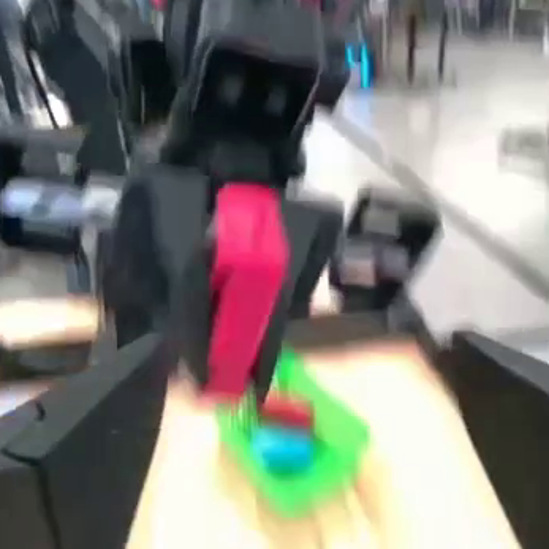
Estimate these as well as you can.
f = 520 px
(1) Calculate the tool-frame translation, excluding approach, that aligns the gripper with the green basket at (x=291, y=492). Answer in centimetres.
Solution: right by 1.1 centimetres; down by 30.1 centimetres
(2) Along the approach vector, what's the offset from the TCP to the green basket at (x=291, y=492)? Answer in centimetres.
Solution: around 27.2 centimetres
